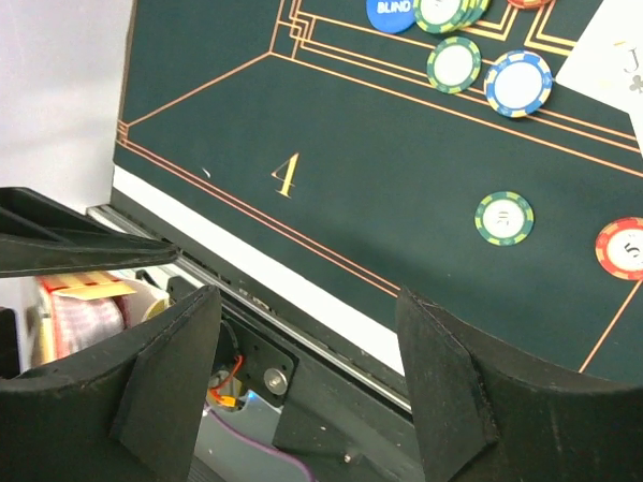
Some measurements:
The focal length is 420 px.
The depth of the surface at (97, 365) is 0.08 m.
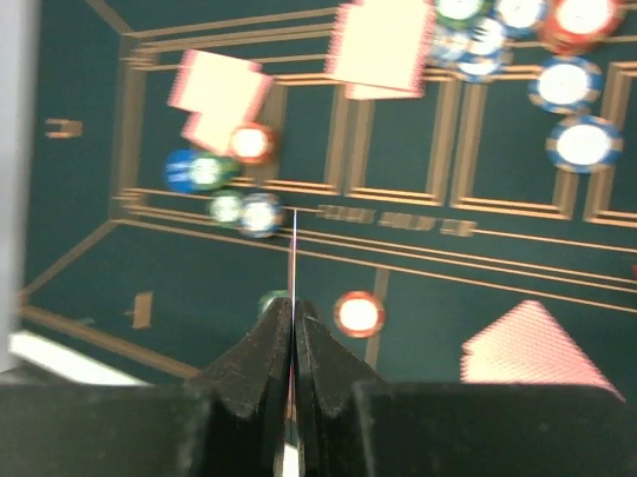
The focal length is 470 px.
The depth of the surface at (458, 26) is 0.35 m.
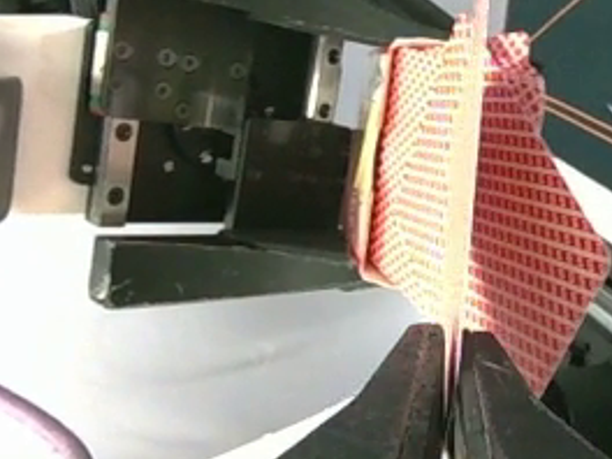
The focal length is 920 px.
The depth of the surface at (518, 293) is 0.19 m.
